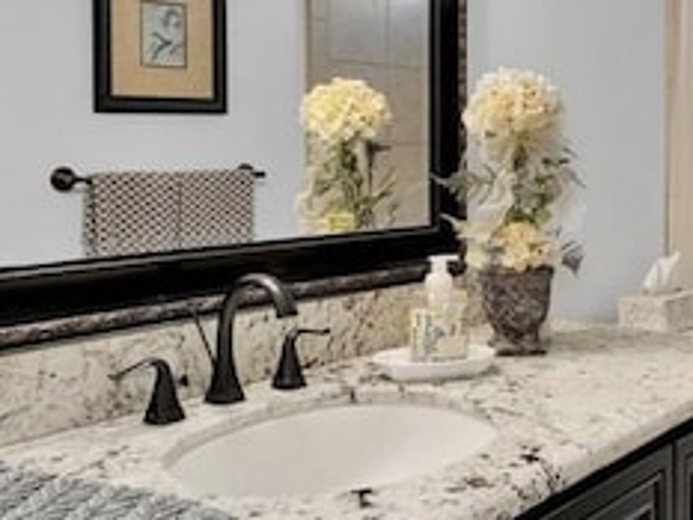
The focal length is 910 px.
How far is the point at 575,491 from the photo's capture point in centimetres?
108

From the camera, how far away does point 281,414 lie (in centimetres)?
128

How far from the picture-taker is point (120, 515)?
844 mm

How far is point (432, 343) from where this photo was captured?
1.43m

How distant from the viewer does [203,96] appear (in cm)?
139

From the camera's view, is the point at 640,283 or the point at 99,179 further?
the point at 640,283

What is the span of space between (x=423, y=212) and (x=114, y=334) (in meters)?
0.67

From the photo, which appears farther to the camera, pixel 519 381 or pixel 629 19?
pixel 629 19

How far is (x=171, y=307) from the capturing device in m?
1.32

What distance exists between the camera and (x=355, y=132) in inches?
62.1

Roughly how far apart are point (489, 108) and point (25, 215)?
74cm

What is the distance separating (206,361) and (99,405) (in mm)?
167

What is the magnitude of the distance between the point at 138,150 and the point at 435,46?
2.15ft

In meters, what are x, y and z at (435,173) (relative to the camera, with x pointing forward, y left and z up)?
(1.74, -0.18, 0.17)

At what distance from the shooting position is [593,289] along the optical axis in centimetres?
221

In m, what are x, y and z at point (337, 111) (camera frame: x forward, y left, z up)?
(1.54, 0.01, 0.25)

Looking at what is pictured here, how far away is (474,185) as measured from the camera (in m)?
1.64

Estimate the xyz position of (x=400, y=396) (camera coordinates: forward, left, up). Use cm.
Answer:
(134, -8, -19)

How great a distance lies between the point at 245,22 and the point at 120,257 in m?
0.40

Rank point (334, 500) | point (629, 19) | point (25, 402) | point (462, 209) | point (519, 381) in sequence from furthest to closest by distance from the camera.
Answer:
1. point (629, 19)
2. point (462, 209)
3. point (519, 381)
4. point (25, 402)
5. point (334, 500)

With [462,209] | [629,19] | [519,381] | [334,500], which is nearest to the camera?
[334,500]

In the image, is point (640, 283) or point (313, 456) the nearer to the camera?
point (313, 456)

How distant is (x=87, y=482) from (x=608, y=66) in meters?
1.71
